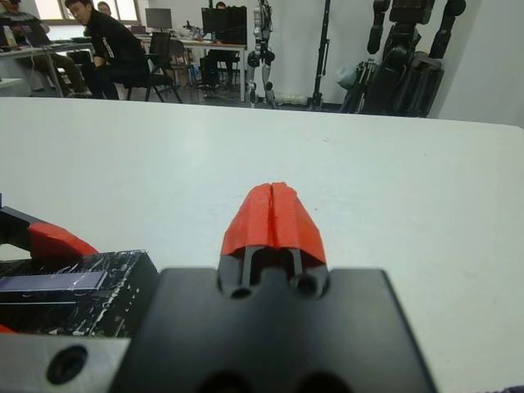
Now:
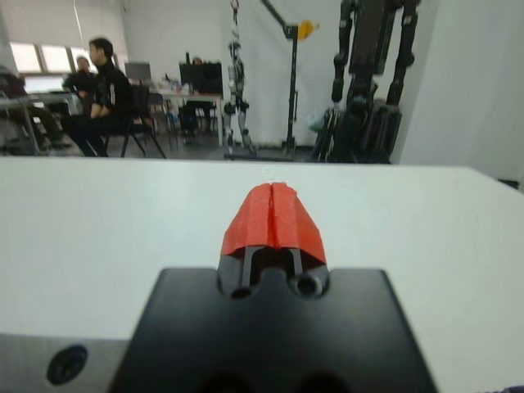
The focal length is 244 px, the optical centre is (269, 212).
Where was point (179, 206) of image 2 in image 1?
[202, 148]
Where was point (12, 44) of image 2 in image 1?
out of view
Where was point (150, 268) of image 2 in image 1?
[175, 199]
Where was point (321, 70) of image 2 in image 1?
[357, 15]
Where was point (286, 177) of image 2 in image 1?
[312, 126]
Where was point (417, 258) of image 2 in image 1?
[450, 208]
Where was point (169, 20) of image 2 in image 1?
out of view
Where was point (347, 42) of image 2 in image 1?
out of view
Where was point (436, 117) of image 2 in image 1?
[483, 75]
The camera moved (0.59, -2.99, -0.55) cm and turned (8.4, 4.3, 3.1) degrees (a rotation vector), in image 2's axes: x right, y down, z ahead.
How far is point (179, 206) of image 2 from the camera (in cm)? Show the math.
Same point in image 1: (202, 148)
Lens distortion: small
Without the rotation = (202, 148) rotated by (-8.4, -4.3, -3.1) degrees = (181, 188)
Parallax in y = 188 − 206 = -18 px
Pixels from centre = 188 − 212 = -24 px
Depth = (focal length × move down − pixels from centre × move ahead) / parallax = (244 × (-2.99) − (-24) × (-0.55)) / (-18) = (-729.56 − 13.2) / (-18) = -742.76 / (-18) = 41.3 cm
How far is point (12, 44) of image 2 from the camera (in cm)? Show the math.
Same point in image 1: out of view, so can't triangulate
Depth ≈ 278.1 cm
